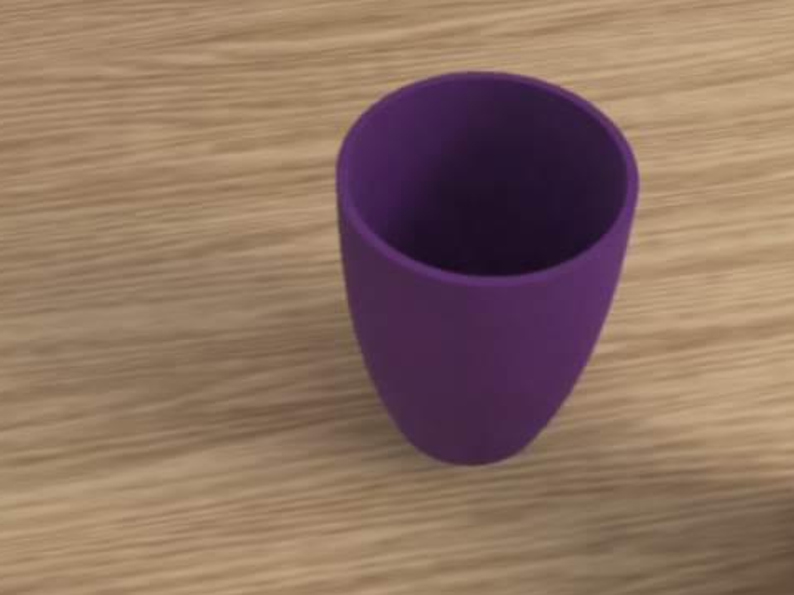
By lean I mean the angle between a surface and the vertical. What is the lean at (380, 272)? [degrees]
approx. 0 deg
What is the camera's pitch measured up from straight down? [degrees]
approx. 40 deg
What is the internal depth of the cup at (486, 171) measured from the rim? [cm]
approx. 7.4 cm
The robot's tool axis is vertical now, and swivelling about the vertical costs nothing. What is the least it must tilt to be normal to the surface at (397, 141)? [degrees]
approx. 89 deg
